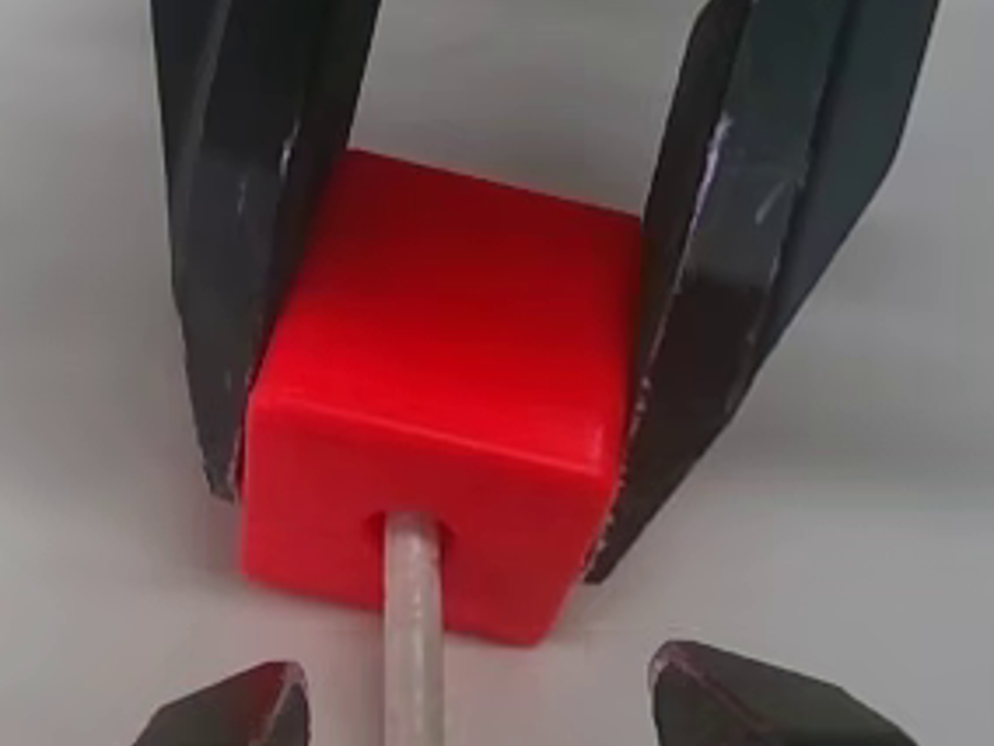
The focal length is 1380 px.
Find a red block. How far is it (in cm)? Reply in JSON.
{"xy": [449, 355], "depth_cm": 10.8}
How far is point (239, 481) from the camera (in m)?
0.12
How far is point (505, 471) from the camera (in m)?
0.10
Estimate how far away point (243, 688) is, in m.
0.09
